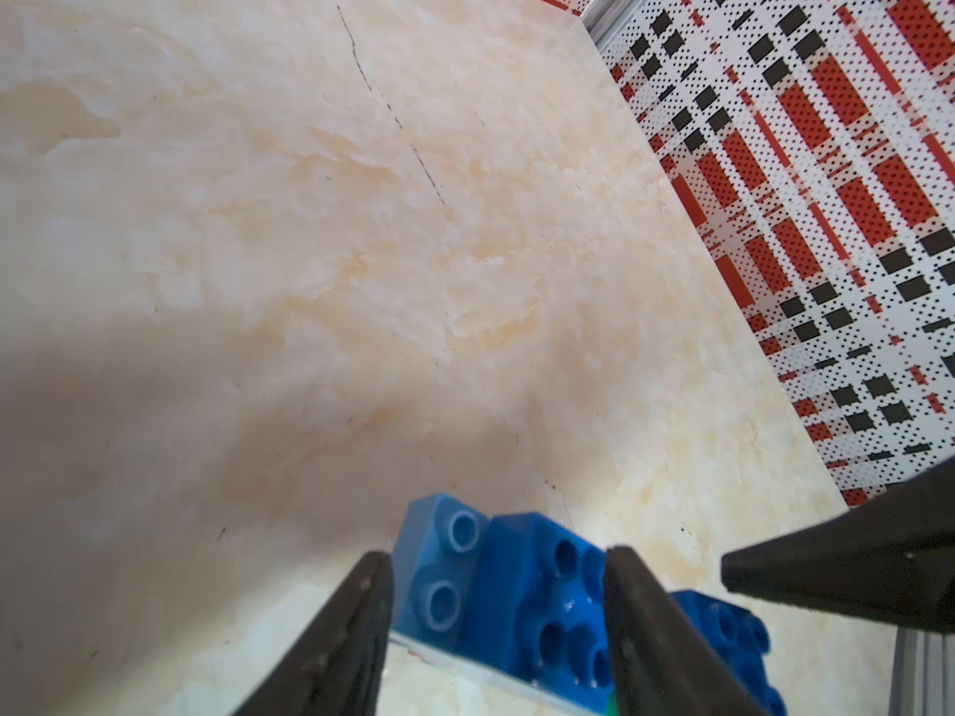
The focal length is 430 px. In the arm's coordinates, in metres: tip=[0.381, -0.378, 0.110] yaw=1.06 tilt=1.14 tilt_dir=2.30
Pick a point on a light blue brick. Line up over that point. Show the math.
Light blue brick: pixel (439, 573)
Spot straight below the gripper: (456, 575)
Gap right in the picture ≈ -0.004 m
Gap up in the picture ≈ 0.000 m
Picture right, in the arm's axes = (cos(yaw), sin(yaw)) = (cos(1.06), sin(1.06)) = (0.489, 0.872)
Picture up, in the arm's axes = (-sin(yaw), cos(yaw)) = (-0.872, 0.489)
Move = gap right × picture right + gap up × picture up = -0.004 × (0.489, 0.872) + 0.000 × (-0.872, 0.489) = (-0.002, -0.003) m
Goal = tip + move = (0.381, -0.378) + (-0.002, -0.003) = (0.379, -0.381) m
Length of the move = √((-0.002)² + (-0.003)²) = 0.004 m
Lined up before moving (within 0.02 m)? 0.004 < 0.02, so yes
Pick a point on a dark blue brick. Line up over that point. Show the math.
Dark blue brick: pixel (540, 606)
Spot straight below the gripper: (456, 575)
Gap right in the picture ≈ 0.015 m
Gap up in the picture ≈ -0.006 m
Picture right, in the arm's axes = (cos(yaw), sin(yaw)) = (cos(1.06), sin(1.06)) = (0.489, 0.872)
Picture up, in the arm's axes = (-sin(yaw), cos(yaw)) = (-0.872, 0.489)
Move = gap right × picture right + gap up × picture up = 0.015 × (0.489, 0.872) + (-0.006) × (-0.872, 0.489) = (0.013, 0.010) m
Goal = tip + move = (0.381, -0.378) + (0.013, 0.010) = (0.394, -0.368) m
Length of the move = √(0.013² + 0.010²) = 0.016 m
Lined up before moving (within 0.02 m)? 0.016 < 0.02, so yes
